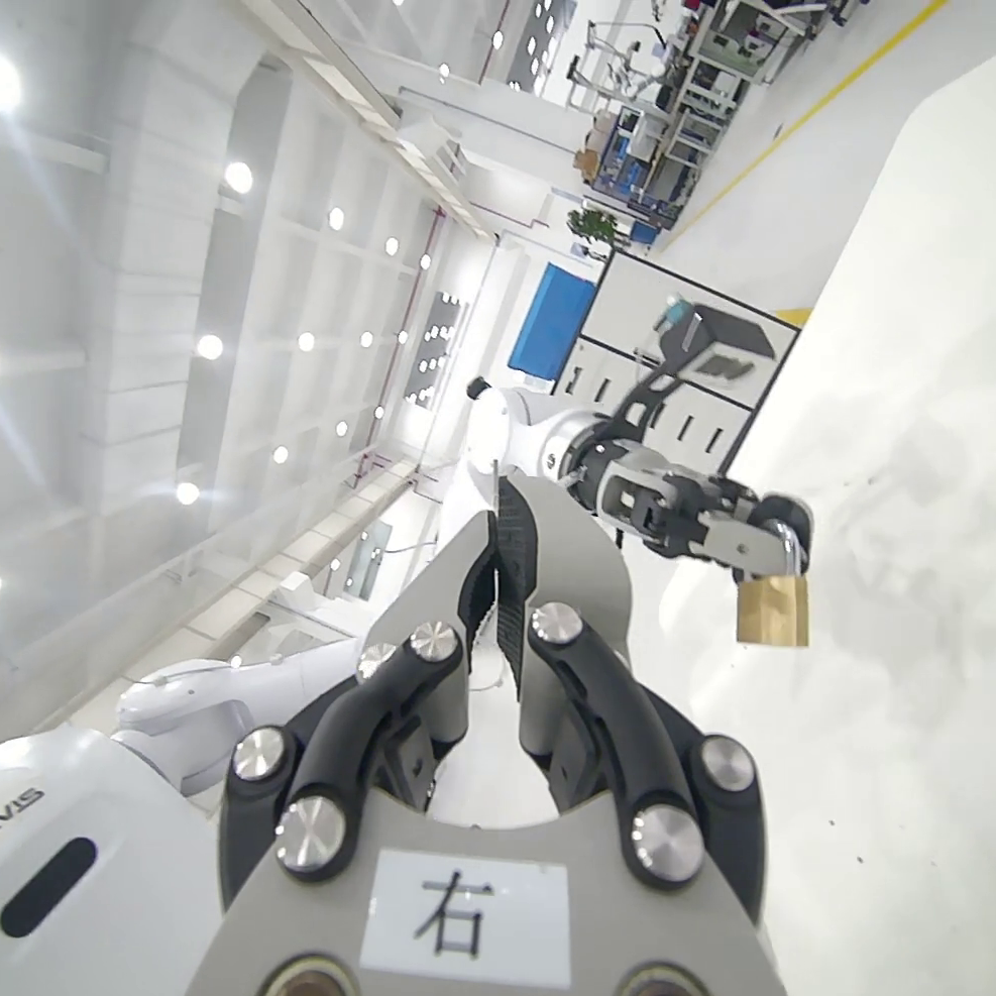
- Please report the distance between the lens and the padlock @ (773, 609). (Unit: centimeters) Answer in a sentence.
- Relative to the camera, the padlock @ (773, 609) sits at a depth of 22.6 cm.
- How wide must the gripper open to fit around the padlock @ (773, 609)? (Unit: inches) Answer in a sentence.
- The padlock @ (773, 609) has a width of 1.3 in.
